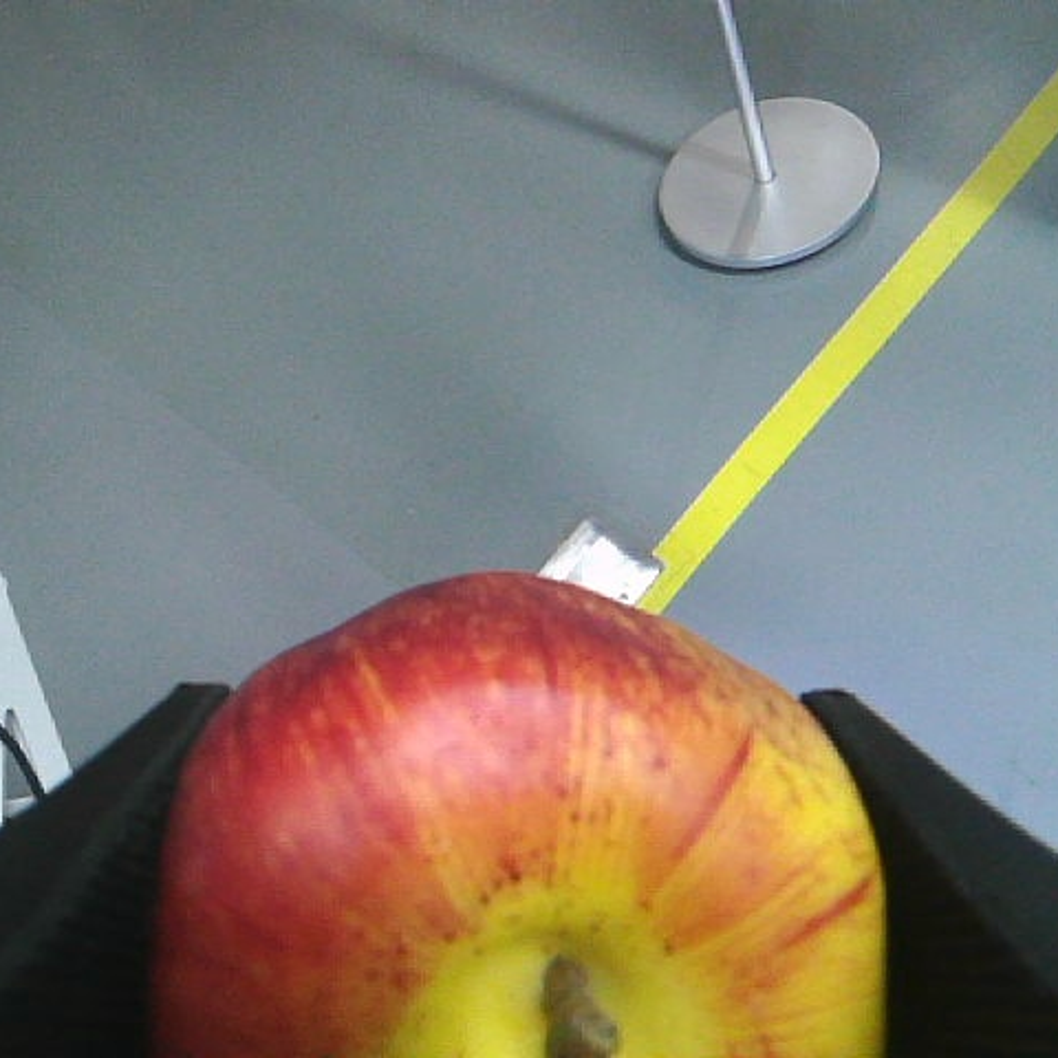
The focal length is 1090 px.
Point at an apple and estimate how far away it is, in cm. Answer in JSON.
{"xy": [505, 821], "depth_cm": 9.0}
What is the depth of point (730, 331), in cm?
135.1
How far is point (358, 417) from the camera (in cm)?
148.6
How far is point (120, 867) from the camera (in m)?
0.09
